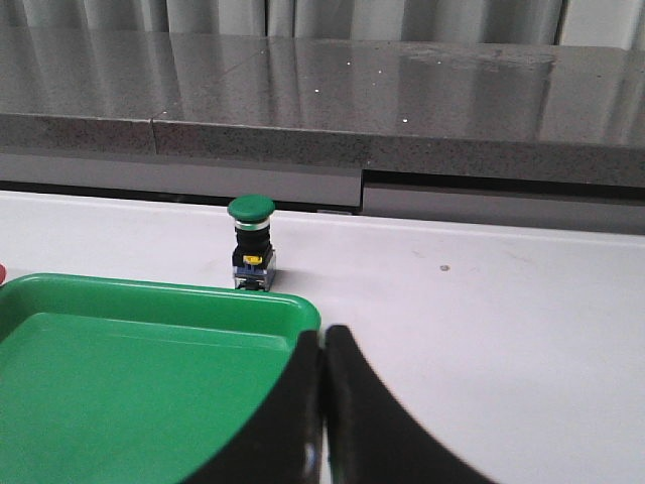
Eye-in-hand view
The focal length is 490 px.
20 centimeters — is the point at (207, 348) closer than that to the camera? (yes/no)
No.
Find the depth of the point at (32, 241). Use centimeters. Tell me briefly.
About 49.7 centimeters from the camera.
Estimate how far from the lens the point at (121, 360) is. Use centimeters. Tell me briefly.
Roughly 35.3 centimeters.
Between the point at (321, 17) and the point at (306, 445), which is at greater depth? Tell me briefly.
That's the point at (321, 17).
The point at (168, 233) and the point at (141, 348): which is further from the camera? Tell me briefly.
The point at (168, 233) is farther.
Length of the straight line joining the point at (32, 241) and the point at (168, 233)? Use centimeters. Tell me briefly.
About 13.0 centimeters, straight-line.
